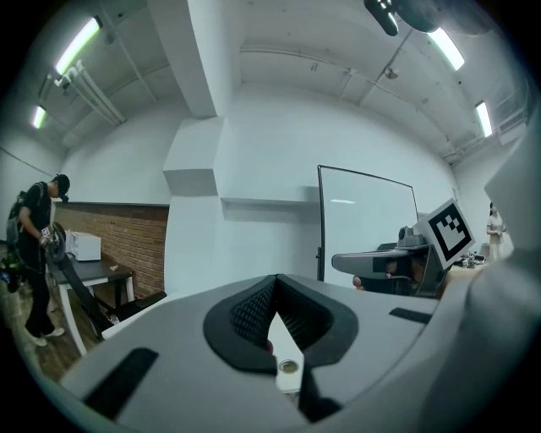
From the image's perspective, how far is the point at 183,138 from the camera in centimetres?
78.9

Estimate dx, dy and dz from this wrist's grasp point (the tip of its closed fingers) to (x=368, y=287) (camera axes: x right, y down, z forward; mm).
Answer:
(137, 56, 41)

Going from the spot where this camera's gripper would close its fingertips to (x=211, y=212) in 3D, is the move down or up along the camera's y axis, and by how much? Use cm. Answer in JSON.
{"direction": "up", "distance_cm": 6.9}

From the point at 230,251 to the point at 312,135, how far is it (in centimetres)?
131.7

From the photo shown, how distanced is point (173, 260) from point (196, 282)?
23.9 cm

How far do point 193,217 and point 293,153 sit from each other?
96.6cm

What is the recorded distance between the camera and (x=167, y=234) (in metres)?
0.80

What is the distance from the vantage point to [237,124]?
1.06m

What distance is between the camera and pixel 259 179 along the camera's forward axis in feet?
3.15

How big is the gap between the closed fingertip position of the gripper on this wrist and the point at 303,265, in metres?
1.01

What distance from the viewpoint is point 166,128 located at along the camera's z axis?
1.04 meters

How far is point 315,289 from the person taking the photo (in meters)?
0.08

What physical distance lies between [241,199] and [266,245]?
0.42 m

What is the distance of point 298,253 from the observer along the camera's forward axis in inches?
40.65

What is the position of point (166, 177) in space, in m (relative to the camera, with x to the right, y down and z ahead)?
(-0.779, -0.277, 0.754)

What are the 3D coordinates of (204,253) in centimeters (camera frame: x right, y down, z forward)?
(-46.4, 26.5, 79.6)

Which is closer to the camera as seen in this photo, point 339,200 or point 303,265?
point 339,200

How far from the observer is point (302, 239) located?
1.06m

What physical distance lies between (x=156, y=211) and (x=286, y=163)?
133.0 cm

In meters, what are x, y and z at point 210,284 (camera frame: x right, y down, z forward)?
(-0.425, 0.476, 0.755)

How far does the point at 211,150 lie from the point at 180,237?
664mm

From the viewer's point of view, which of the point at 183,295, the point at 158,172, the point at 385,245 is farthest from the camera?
the point at 158,172

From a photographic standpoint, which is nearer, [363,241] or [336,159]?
[363,241]

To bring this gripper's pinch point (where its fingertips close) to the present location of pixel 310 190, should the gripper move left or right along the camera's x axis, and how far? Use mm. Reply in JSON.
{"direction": "right", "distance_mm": 295}

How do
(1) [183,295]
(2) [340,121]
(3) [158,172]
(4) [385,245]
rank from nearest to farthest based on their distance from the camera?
1. (1) [183,295]
2. (4) [385,245]
3. (3) [158,172]
4. (2) [340,121]

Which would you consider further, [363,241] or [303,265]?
[303,265]

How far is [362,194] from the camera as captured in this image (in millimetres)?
860
